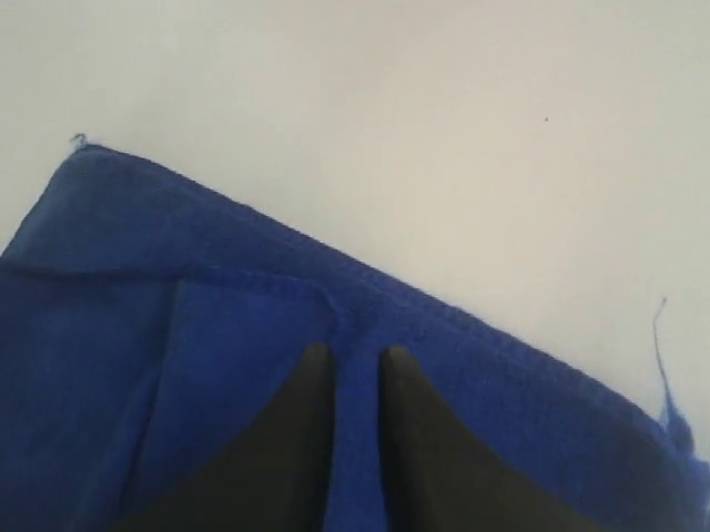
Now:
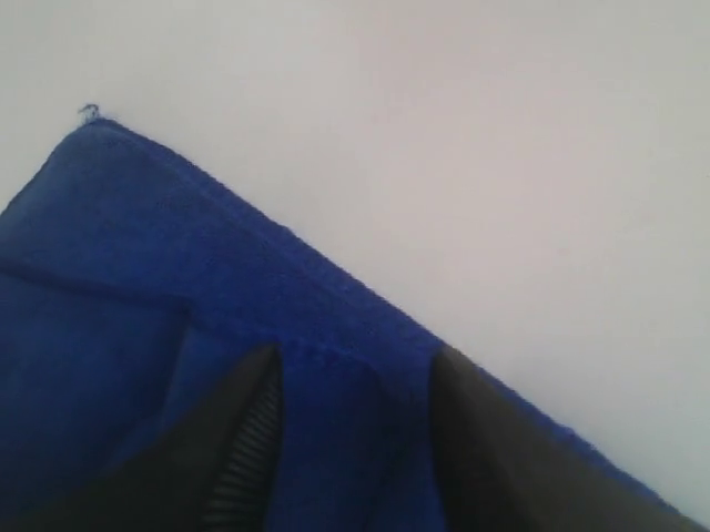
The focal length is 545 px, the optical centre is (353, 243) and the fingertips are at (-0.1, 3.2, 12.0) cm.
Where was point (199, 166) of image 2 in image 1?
[173, 170]
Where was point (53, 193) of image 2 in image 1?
[57, 209]
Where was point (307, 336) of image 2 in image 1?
[268, 272]
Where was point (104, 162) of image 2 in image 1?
[96, 178]
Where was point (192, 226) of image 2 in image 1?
[174, 215]
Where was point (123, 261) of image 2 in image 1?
[122, 250]
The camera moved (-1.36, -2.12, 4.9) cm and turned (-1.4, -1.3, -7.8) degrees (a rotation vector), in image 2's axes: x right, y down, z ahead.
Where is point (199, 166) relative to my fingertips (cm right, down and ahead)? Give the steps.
Match in image 1: (173, 170)
Lens distortion: small
Without the rotation = (173, 170) rotated by (1.4, 1.3, 7.8) degrees = (198, 134)
Parallax in y = 134 - 166 = -32 px
Pixels from centre = 134 - 243 = -109 px
Depth = (focal length * move down - pixels from centre * move ahead) / parallax = (545 * (-2.12) - (-109) * 4.9) / (-32) = (-1155.4 - (-534.1)) / (-32) = -621.3 / (-32) = 19.4 cm
Right of the camera = (x - centre x) * depth / focal length = (199 - 353) * 19.4 / 545 = -5.5 cm
Down from the camera = (y - centre y) * depth / focal length = (166 - 243) * 19.4 / 545 = -2.7 cm
From the fingertips = (right, down, depth) - fingertips = (-5.5, -2.7, 19.4) - (-0.1, 3.2, 12.0) = (-5.4, -5.9, 7.4) cm
Between the fingers? no
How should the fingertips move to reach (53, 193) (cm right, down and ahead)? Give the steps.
Match in image 1: (57, 209)
Lens distortion: small
Without the rotation = (57, 209) rotated by (1.4, 1.3, 7.8) degrees = (80, 157)
Parallax in y = 157 - 193 = -36 px
Pixels from centre = 157 - 243 = -86 px
Depth = (focal length * move down - pixels from centre * move ahead) / parallax = (545 * (-2.12) - (-86) * 4.9) / (-36) = (-1155.4 - (-421.4)) / (-36) = -734 / (-36) = 20.4 cm
Right of the camera ~ -11.0 cm
Down from the camera ~ -1.9 cm
From the fingertips = (right, down, depth) - fingertips = (-11.0, -1.9, 20.4) - (-0.1, 3.2, 12.0) = (-10.9, -5.1, 8.4) cm
Between the fingers? no
